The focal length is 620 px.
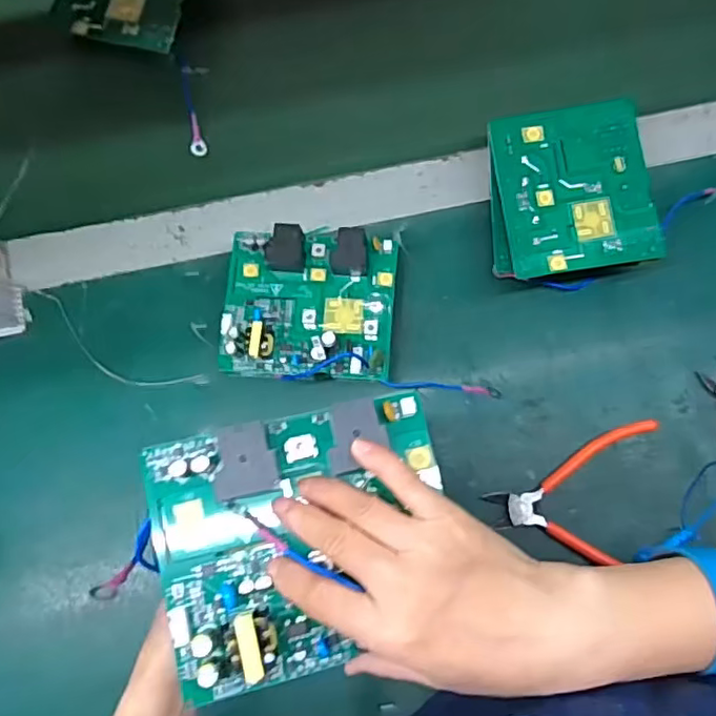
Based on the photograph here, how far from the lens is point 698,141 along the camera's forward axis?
507mm

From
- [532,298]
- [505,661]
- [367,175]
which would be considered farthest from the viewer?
[367,175]

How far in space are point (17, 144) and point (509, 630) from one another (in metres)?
0.551

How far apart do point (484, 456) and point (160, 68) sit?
0.438 meters

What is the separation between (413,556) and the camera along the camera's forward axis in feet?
0.800

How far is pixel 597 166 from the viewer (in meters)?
0.466

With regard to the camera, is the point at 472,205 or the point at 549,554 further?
the point at 472,205

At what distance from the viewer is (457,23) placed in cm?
55.8

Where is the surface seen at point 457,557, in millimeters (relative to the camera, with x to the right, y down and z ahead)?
(42, 82, 244)

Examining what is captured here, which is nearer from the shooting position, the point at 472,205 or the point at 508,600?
the point at 508,600

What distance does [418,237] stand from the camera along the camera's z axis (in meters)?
0.527

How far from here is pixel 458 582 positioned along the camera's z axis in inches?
9.40

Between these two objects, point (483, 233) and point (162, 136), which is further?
point (162, 136)

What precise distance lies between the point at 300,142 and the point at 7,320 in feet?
0.940

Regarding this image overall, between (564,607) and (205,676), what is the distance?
149 mm

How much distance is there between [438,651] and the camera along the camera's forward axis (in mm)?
231

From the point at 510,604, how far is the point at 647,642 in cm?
6.1

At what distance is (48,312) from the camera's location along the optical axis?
54.6cm

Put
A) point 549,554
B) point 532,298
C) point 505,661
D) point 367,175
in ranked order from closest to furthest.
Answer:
point 505,661, point 549,554, point 532,298, point 367,175

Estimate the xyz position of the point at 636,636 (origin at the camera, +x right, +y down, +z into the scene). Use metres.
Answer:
(0.115, 0.114, 0.233)

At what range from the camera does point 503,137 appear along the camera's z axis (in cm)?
48.4

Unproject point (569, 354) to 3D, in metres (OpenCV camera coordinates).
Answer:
(0.174, -0.002, 0.487)

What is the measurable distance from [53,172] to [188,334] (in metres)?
0.185
